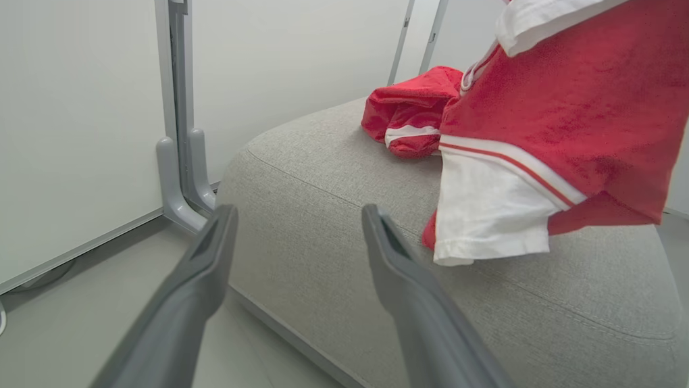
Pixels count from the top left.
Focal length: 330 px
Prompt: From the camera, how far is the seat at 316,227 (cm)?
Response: Around 38.4 centimeters

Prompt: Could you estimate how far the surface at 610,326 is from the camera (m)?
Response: Around 0.290 meters

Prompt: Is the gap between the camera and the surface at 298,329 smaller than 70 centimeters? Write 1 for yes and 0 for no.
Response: 1

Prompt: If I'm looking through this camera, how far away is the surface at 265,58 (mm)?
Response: Around 793 millimeters

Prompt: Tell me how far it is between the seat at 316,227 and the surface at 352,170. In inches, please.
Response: Around 3.3 inches

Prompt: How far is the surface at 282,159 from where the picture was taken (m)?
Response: Around 0.430 meters

